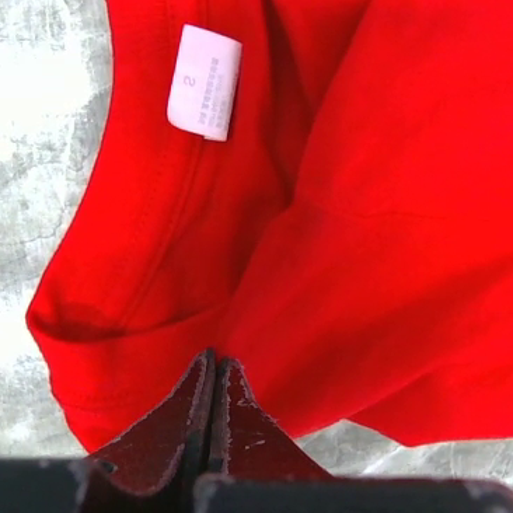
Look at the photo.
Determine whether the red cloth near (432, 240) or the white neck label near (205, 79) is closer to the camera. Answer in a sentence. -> Looking at the red cloth near (432, 240) and the white neck label near (205, 79), the camera sits closer to the white neck label.
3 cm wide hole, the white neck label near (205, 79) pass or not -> Yes.
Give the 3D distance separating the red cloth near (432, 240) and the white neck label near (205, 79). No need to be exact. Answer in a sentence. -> The 3D distance between the red cloth near (432, 240) and the white neck label near (205, 79) comes to 8 cm.
